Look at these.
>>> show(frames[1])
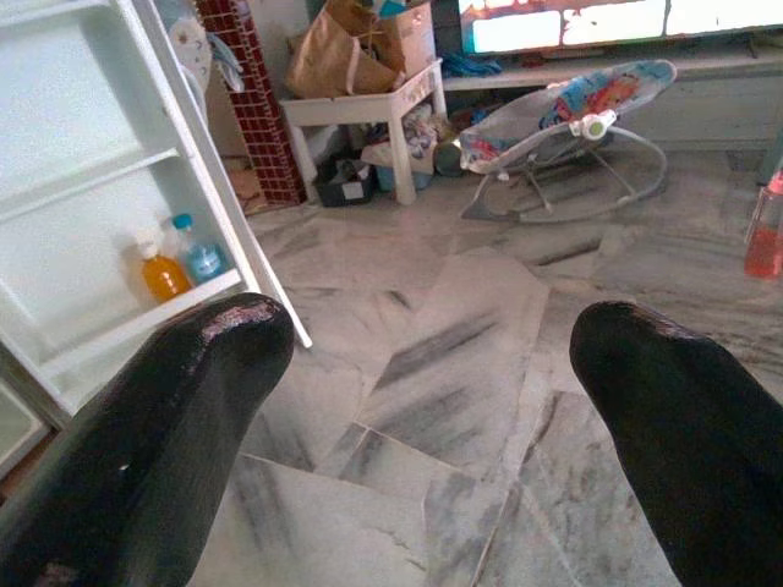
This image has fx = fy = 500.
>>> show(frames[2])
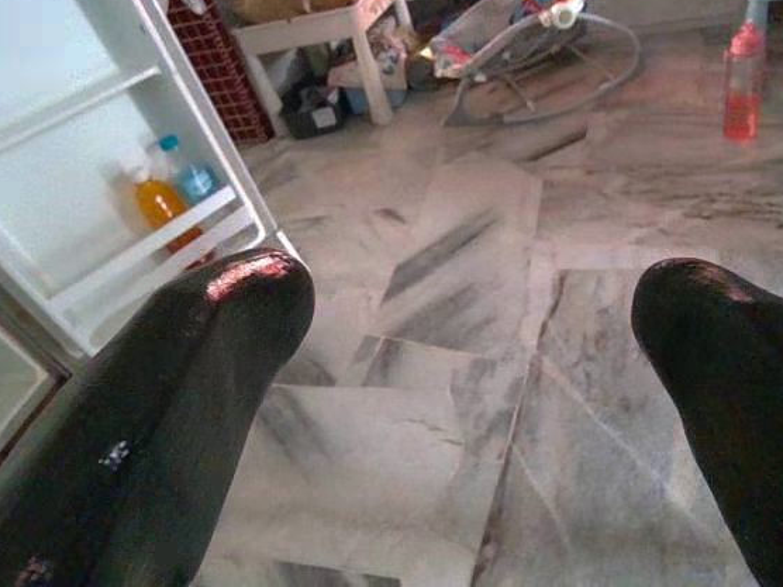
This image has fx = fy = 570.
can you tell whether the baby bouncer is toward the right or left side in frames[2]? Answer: right
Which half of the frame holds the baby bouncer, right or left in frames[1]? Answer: right
